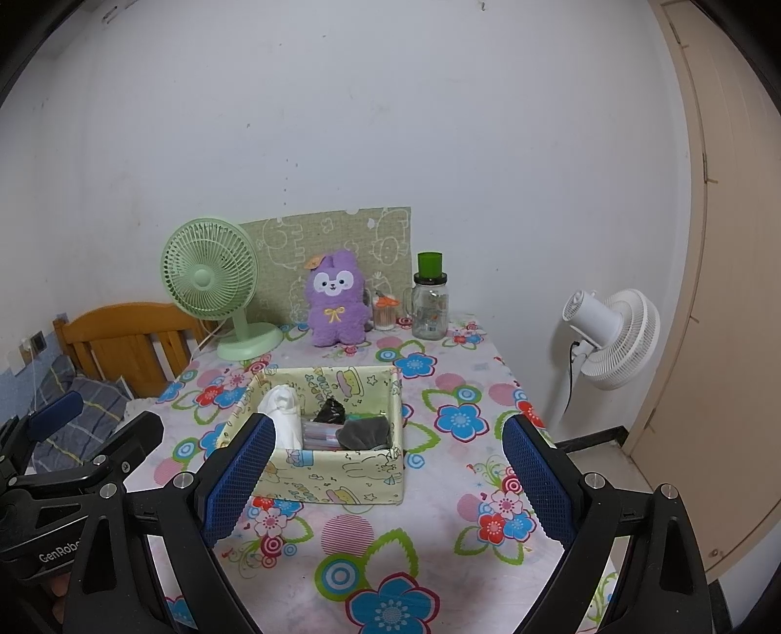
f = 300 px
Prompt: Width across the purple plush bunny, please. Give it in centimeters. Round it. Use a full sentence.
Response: In reality, the purple plush bunny is 12 cm wide.

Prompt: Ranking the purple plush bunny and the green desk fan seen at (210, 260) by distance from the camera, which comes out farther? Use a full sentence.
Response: Between the purple plush bunny and the green desk fan seen at (210, 260), the more distant from the lens is the purple plush bunny.

